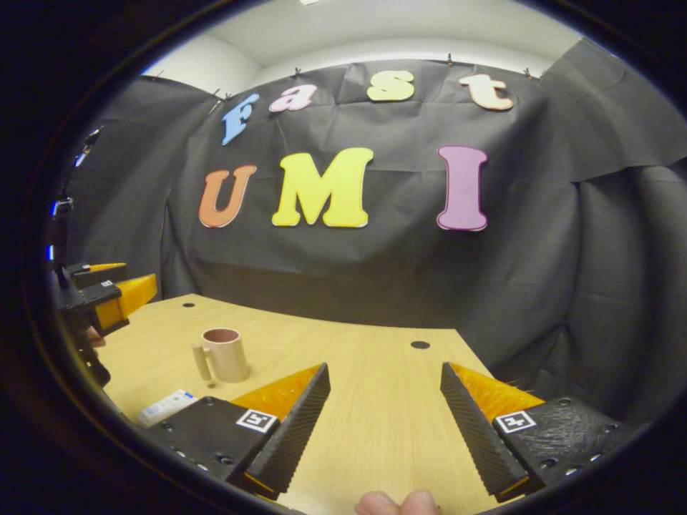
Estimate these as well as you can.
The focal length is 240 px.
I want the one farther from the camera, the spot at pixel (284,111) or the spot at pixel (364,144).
the spot at pixel (284,111)
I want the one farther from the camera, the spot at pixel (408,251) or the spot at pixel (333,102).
the spot at pixel (333,102)
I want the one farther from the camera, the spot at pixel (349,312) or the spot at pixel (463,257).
the spot at pixel (349,312)
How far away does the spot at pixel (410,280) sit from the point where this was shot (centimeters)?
70 cm
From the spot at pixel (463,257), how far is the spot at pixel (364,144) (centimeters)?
57 cm
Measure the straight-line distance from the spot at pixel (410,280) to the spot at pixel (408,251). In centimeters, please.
11 cm
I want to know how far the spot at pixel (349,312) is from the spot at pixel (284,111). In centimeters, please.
105 cm
